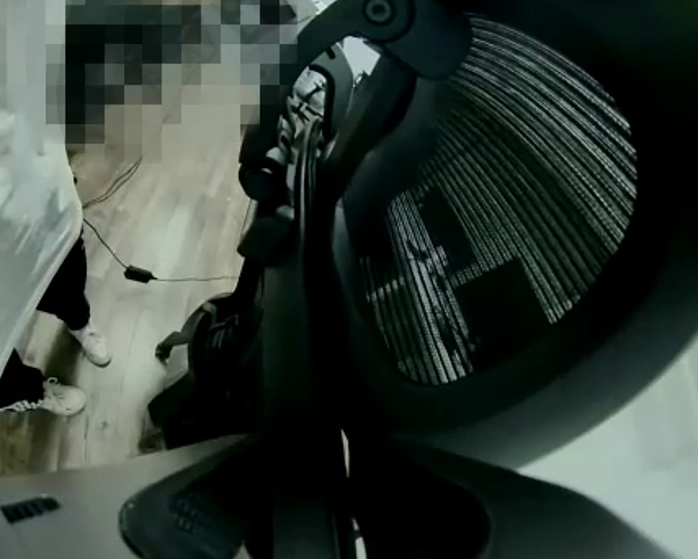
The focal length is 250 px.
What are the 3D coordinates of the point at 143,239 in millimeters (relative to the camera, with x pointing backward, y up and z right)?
(-969, 238, -996)

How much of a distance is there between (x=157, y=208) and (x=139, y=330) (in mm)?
725

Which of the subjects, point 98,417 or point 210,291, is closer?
point 98,417

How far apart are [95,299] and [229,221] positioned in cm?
93.7

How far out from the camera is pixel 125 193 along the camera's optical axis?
98.8 cm

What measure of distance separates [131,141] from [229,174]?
2.396 ft

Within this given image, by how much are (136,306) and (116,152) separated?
1.057 meters

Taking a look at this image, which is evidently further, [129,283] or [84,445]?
[129,283]

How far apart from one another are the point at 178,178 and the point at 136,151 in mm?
350

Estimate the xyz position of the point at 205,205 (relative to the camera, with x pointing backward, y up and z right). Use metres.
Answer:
(-1.375, 0.496, -0.875)

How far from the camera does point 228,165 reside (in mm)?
1728

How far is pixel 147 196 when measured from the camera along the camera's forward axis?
1088mm

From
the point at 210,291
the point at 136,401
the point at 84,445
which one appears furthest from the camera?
the point at 210,291

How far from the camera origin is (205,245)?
4.057 ft

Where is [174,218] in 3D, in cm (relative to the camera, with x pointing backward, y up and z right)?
(-116.0, 37.6, -94.6)

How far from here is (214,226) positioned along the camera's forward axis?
1.353 meters

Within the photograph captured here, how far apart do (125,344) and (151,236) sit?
58.3cm

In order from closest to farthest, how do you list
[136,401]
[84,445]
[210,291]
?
[84,445] < [136,401] < [210,291]

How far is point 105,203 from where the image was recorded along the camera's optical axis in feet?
2.888

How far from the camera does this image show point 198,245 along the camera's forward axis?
1203mm

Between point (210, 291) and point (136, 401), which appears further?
point (210, 291)

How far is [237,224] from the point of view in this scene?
59.49 inches

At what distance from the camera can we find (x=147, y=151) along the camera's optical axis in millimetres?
1220
